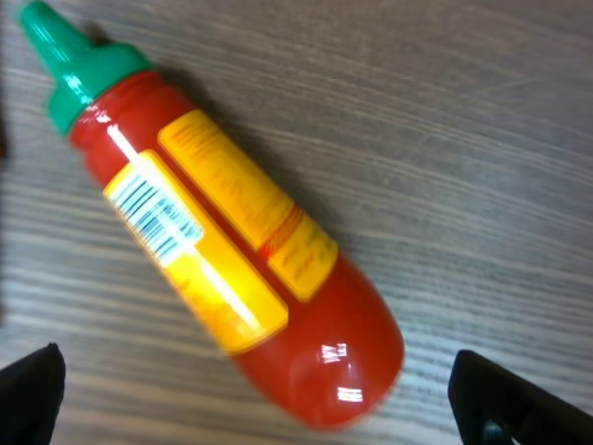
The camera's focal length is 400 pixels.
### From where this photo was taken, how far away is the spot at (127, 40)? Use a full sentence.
From where the picture was taken, the spot at (127, 40) is about 150 mm away.

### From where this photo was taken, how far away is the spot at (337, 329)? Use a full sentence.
From where the picture was taken, the spot at (337, 329) is about 131 mm away.

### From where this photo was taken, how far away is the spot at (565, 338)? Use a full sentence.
From where the picture was taken, the spot at (565, 338) is about 218 mm away.

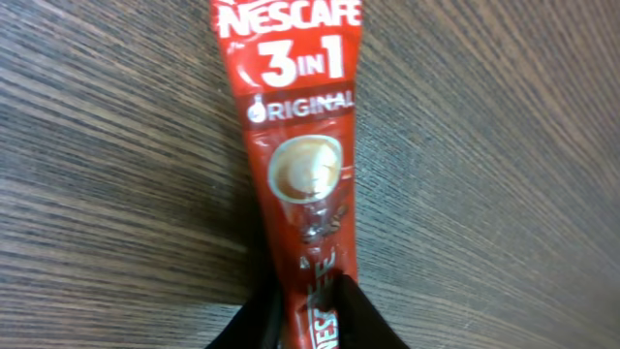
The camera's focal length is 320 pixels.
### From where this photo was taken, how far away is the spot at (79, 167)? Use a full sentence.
From where the picture was taken, the spot at (79, 167) is about 64 mm away.

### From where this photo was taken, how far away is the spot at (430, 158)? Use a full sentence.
From where the picture was taken, the spot at (430, 158) is about 105 mm away.

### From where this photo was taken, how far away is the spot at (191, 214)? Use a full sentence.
From where the picture was taken, the spot at (191, 214) is about 78 mm away.

